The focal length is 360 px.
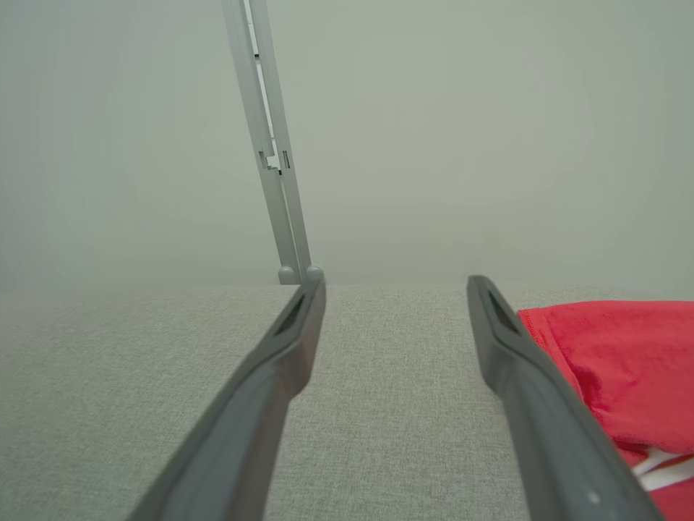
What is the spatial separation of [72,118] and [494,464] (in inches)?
39.55

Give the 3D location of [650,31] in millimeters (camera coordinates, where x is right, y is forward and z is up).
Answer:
(523, 543, 397)

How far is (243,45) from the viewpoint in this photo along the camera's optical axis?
0.68 meters

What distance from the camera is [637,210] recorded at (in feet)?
2.20

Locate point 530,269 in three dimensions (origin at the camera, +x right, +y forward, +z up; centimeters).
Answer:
(41.4, 76.9, -2.0)

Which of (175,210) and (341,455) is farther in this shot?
(175,210)

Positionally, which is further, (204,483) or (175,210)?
(175,210)

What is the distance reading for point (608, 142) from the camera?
630 mm

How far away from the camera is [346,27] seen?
636 mm

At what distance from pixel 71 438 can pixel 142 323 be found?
17.3 centimetres

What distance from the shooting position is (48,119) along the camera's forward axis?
2.677ft

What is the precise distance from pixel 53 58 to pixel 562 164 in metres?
1.05

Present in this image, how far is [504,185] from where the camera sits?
2.300 ft

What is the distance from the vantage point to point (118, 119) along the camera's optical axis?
0.79 metres

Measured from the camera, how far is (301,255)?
0.86 meters

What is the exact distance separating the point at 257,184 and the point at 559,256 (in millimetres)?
684
